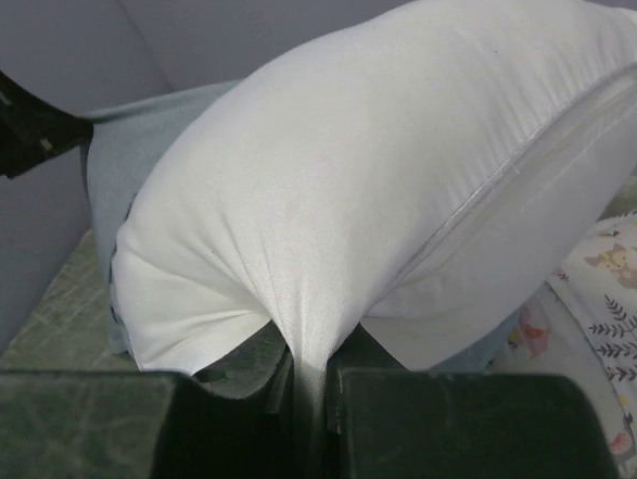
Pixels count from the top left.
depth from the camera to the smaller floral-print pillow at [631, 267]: 47.1 cm
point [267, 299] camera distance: 10.7 cm
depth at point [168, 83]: 93.1 cm
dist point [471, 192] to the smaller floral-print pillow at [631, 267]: 46.8 cm
